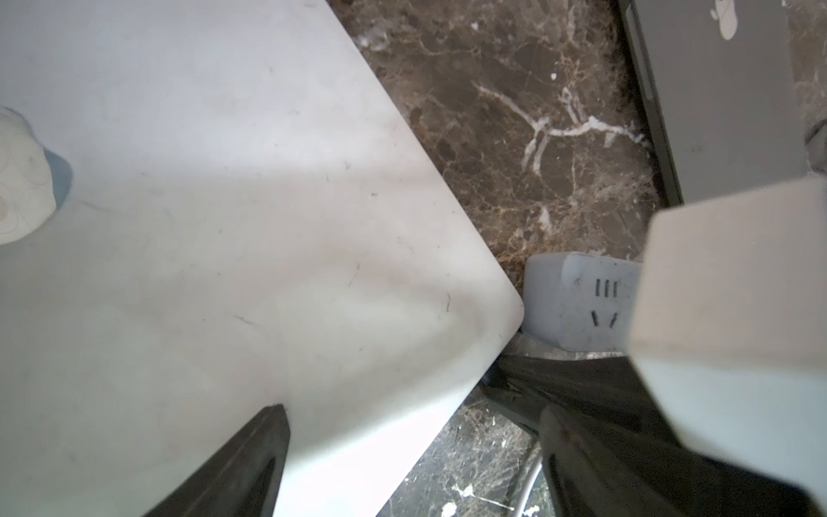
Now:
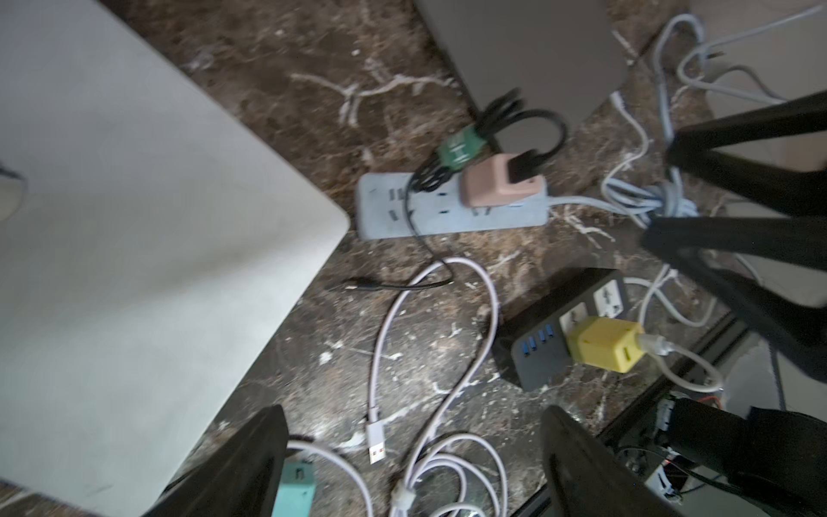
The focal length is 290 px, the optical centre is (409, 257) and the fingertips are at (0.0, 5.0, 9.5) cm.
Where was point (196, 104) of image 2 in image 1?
[366, 96]
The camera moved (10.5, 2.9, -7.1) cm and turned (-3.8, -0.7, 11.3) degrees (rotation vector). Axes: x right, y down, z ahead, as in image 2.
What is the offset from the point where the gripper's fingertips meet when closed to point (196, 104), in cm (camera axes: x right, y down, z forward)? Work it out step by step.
Match in image 1: (366, 96)
Lens distortion: small
Corrected for the turn = (366, 96) rotated by (3.8, 0.7, -11.3) degrees = (334, 82)
Parallax in x = 334 - 196 = 138 px
Pixels from centre = 334 - 409 = -75 px
Depth = (focal length * move right - pixels from centre * move ahead) / parallax = (290 * 10.5 - (-75) * (-7.1)) / 138 = (3045 - 532.5) / 138 = 2512.5 / 138 = 18.2 cm
Right of the camera ~ -13.4 cm
Down from the camera ~ -9.1 cm
From the fingertips = (right, down, depth) - fingertips = (-13.4, -9.1, 18.2) - (0.0, 5.0, 9.5) = (-13.4, -14.1, 8.7) cm
Would closing now pinch that exact spot? no
